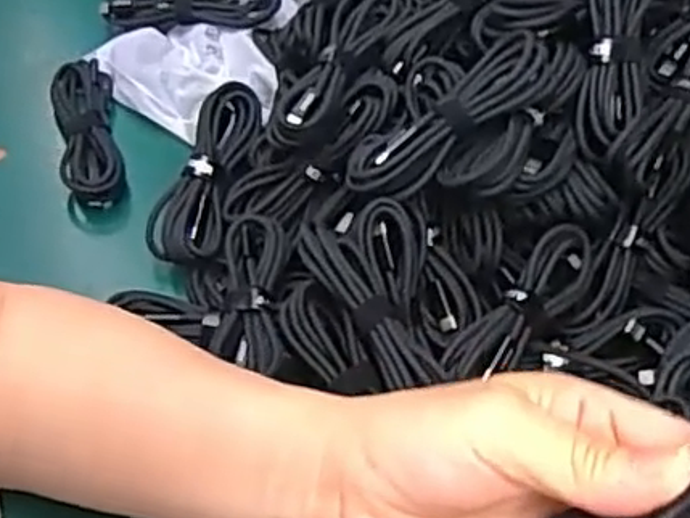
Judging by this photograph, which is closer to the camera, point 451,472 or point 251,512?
point 451,472

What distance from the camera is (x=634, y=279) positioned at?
498 millimetres

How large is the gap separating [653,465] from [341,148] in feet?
0.94

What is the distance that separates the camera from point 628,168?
0.46 m

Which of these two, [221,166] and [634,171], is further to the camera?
[221,166]

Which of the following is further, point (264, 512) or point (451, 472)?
point (264, 512)

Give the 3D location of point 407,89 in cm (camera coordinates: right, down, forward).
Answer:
(3.3, -9.1, 49.4)

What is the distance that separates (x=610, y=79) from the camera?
466 mm

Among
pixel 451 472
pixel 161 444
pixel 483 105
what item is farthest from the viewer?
pixel 483 105

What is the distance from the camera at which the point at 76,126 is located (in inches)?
21.47

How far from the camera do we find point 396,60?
0.50 metres

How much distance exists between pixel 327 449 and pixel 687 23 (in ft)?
1.20

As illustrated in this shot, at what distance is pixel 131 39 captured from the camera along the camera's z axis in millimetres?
587

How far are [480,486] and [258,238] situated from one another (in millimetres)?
253

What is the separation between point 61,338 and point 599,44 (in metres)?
0.30

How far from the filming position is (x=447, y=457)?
255mm

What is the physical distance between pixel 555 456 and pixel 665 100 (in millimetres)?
286

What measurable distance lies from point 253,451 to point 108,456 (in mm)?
72

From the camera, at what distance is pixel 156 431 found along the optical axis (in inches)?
13.17

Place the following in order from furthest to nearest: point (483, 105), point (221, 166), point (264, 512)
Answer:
1. point (221, 166)
2. point (483, 105)
3. point (264, 512)

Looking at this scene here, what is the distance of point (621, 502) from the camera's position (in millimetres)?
243

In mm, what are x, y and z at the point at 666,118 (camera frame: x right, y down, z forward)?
(160, -70, 465)

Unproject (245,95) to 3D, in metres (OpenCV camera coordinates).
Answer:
(-0.057, -0.093, 0.524)
